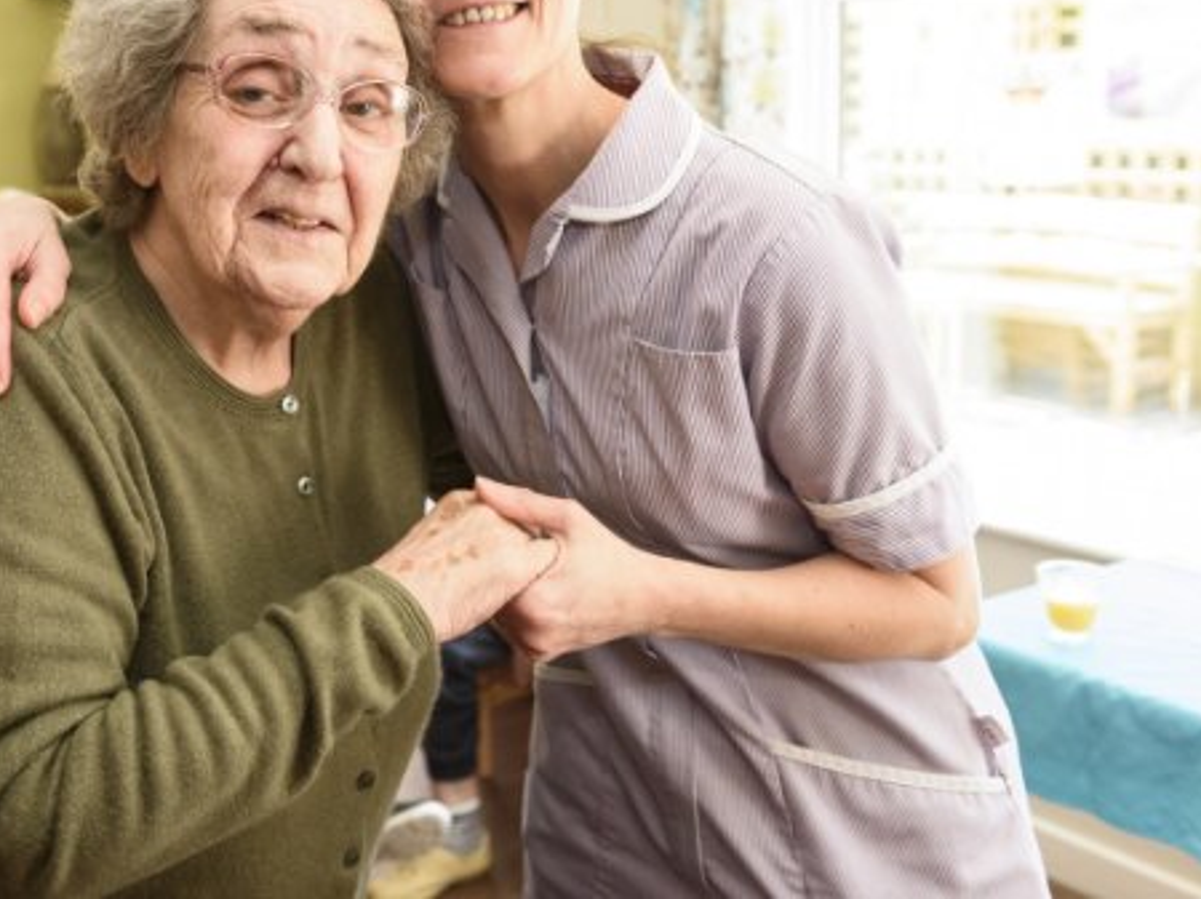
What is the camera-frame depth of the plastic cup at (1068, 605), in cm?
219.1
